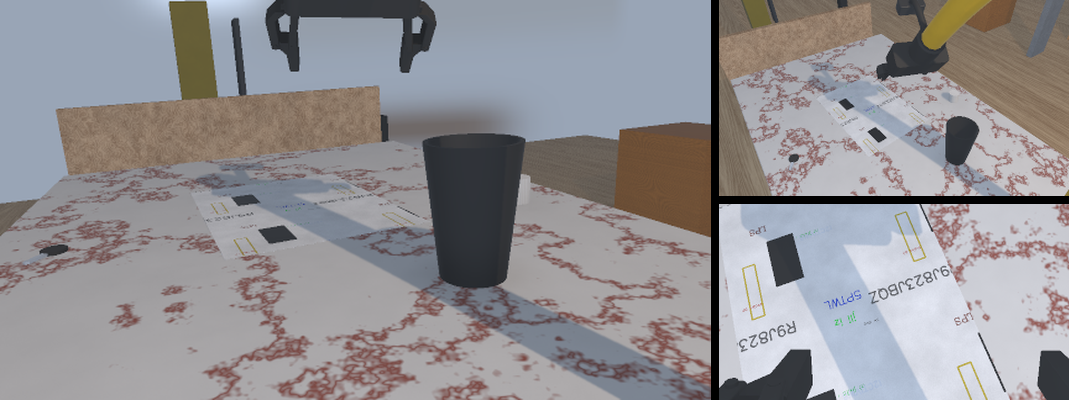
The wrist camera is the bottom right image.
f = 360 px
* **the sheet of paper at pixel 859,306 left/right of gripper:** left
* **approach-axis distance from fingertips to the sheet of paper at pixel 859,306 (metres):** 0.18
